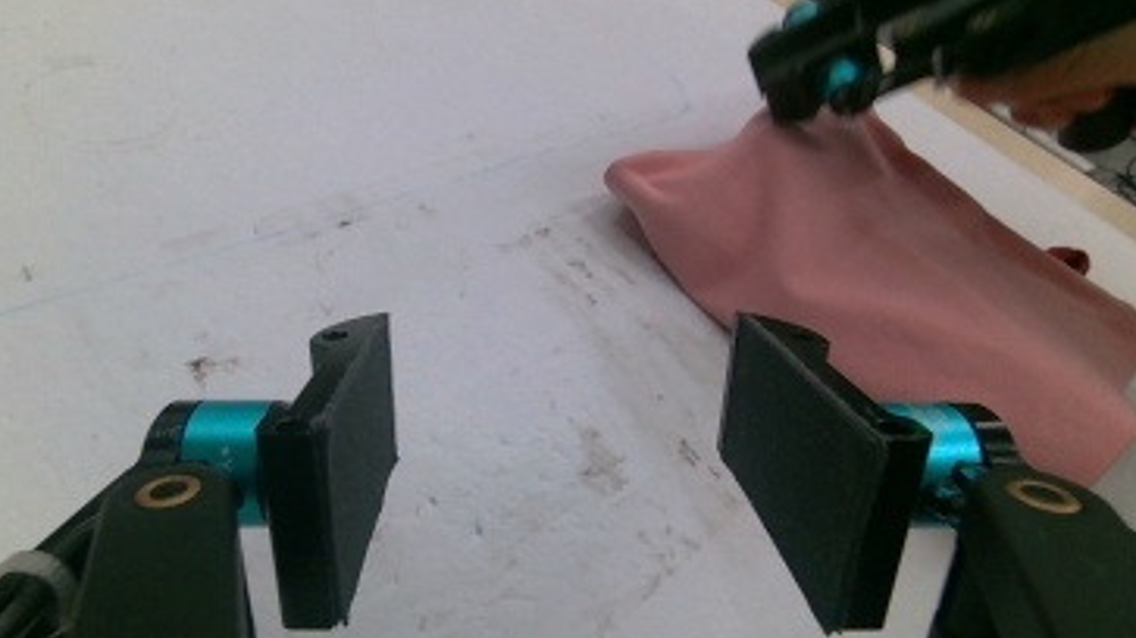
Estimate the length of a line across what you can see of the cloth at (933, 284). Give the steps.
Real span ≈ 18.8 cm
Endpoints: (654, 151), (1131, 379)
Span in pixels = √((1131 - 654)² + (379 - 151)²) = 529 px
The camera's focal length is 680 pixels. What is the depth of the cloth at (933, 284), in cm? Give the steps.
Depth = focal length × real span / span in pixels = 680 × 18.8 / 529 = 24.2 cm
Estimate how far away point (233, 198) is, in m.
0.231
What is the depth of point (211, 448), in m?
0.080
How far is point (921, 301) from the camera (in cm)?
24.1
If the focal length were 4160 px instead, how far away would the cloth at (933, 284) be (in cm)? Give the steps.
Depth = focal length × real span / span in pixels = 4160 × 18.8 / 529 = 147.8 cm
